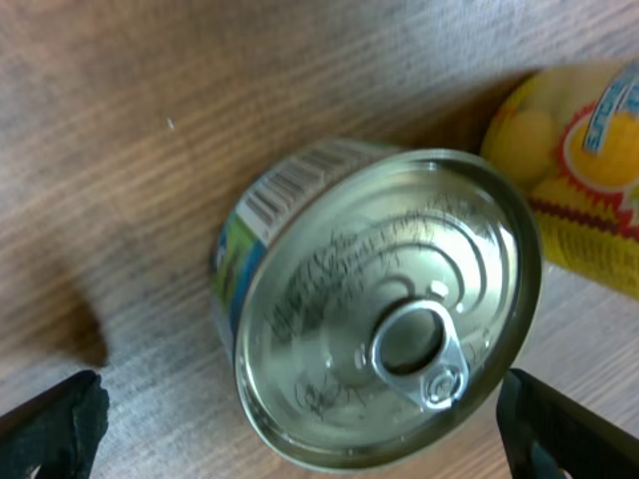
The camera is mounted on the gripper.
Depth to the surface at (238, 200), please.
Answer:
10.4 cm
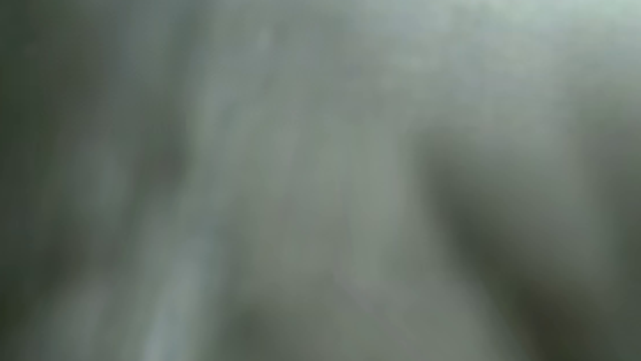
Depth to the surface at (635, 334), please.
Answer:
9.0 cm
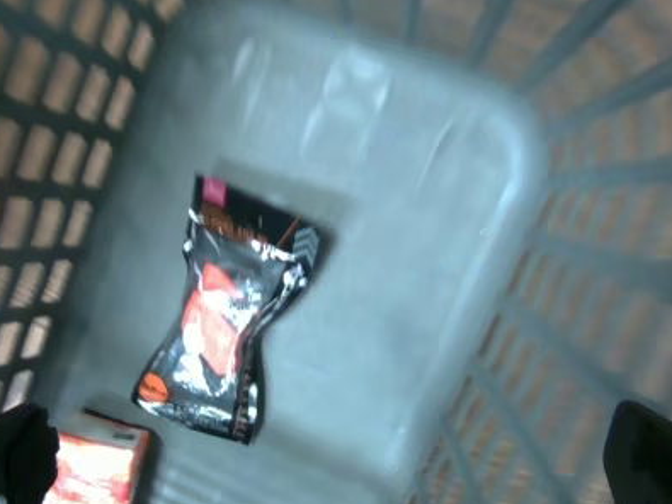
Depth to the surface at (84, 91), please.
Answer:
27.1 cm
